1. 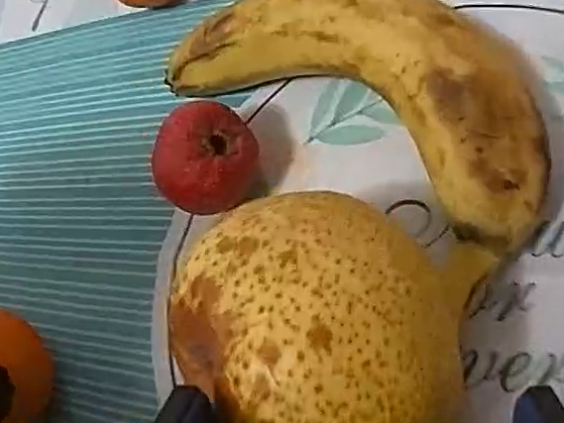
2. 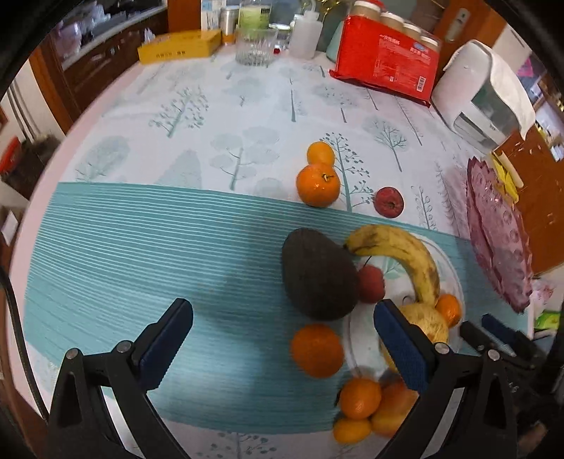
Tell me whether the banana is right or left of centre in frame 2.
Right

